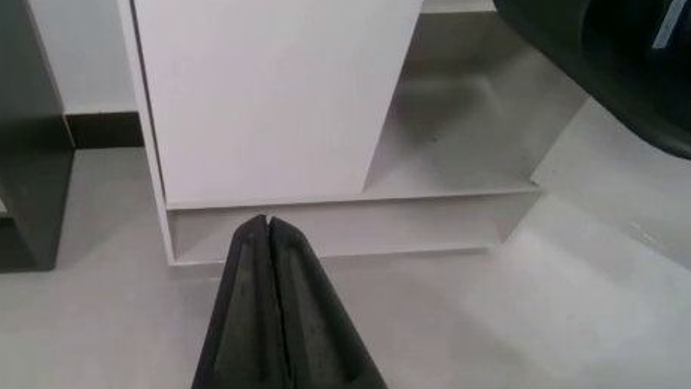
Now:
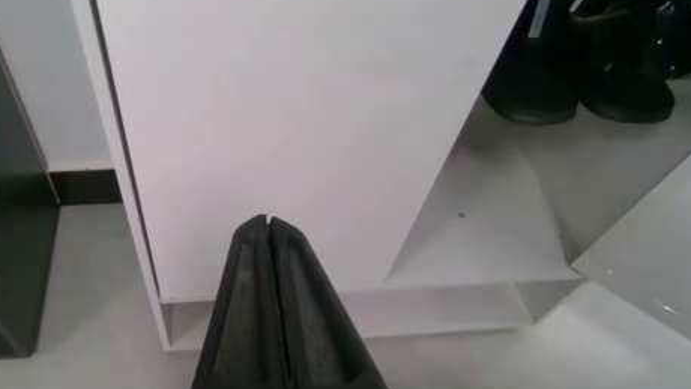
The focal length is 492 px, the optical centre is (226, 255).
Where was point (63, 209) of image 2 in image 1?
[78, 152]
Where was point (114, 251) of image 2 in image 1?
[125, 187]
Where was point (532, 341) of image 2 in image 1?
[503, 261]
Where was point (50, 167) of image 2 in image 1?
[66, 110]
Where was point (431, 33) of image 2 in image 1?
out of view
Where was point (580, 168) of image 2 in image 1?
[536, 92]
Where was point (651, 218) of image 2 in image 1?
[589, 122]
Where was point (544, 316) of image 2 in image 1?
[511, 233]
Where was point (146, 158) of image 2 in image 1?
[155, 54]
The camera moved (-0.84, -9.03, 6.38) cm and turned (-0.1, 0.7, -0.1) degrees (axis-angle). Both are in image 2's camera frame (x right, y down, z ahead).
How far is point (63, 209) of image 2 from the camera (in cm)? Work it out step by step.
Same point in image 1: (78, 152)
Lens distortion: small
With the camera's turn undone = (78, 152) rotated by (0.1, -0.7, 0.1) degrees = (72, 150)
Parallax in y = 150 − 209 = -59 px
Pixels from centre = 150 − 255 = -105 px
Depth = (focal length × move down − pixels from centre × move ahead) / parallax = (492 × (-9.03) − (-105) × 6.38) / (-59) = (-4442.76 − (-669.9)) / (-59) = -3772.86 / (-59) = 63.9 cm
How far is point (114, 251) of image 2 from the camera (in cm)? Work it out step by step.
Same point in image 1: (125, 187)
Lens distortion: small
With the camera's turn undone = (125, 187) rotated by (0.1, -0.7, 0.1) degrees = (119, 186)
Parallax in y = 186 − 251 = -65 px
Pixels from centre = 186 − 255 = -69 px
Depth = (focal length × move down − pixels from centre × move ahead) / parallax = (492 × (-9.03) − (-69) × 6.38) / (-65) = (-4442.76 − (-440.22)) / (-65) = -4002.54 / (-65) = 61.6 cm
